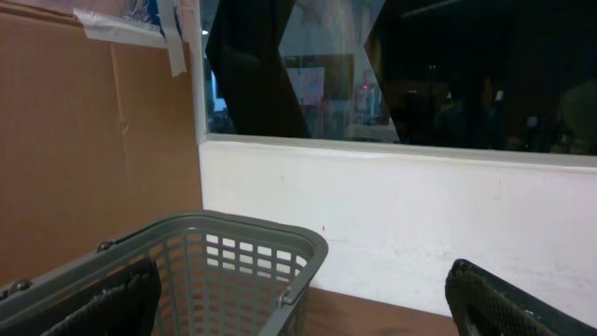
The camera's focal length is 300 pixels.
Determine the left-right offset of the basket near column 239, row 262 from the fingertips. (in centimeters)
Answer: 10.4 cm left.
If I'm looking through this camera, how far away is the basket? (in centimeters)
Answer: 51.3 cm.
